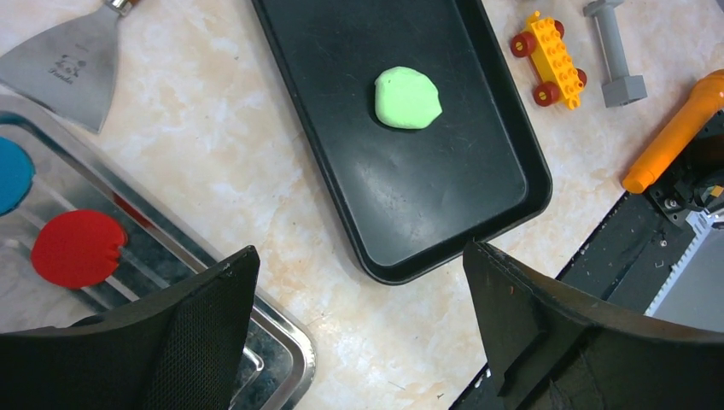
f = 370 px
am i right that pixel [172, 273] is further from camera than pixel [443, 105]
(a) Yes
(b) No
b

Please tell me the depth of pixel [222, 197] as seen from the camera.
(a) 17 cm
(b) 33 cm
b

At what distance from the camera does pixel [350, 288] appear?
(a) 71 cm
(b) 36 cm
b

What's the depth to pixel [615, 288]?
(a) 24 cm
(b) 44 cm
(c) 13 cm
b

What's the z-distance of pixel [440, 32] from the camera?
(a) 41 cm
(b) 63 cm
a

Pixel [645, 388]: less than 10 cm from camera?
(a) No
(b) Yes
b

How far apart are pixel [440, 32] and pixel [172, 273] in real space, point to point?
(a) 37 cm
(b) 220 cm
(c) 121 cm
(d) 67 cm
a

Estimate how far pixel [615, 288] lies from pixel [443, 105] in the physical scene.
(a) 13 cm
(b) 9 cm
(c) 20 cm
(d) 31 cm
d

